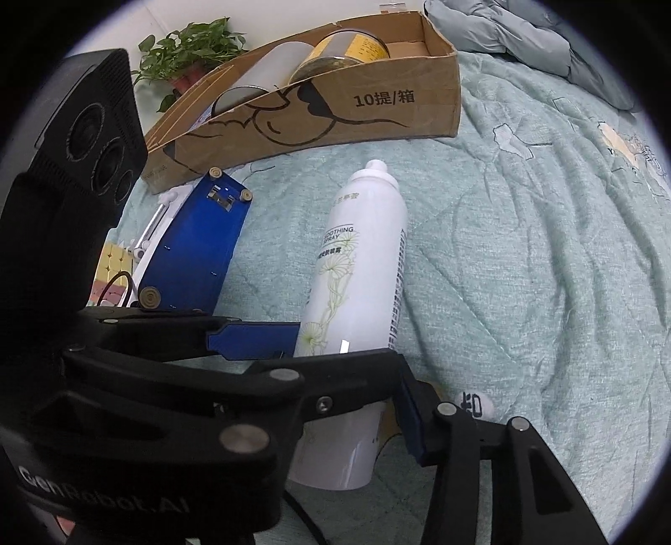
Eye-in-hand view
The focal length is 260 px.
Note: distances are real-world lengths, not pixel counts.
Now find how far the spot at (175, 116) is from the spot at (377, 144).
My estimate is 39.8 cm.
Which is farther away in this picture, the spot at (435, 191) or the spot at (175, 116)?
It would be the spot at (175, 116).
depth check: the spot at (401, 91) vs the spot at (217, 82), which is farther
The spot at (217, 82) is deeper.
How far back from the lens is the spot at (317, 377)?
Looks like 7.0 cm.
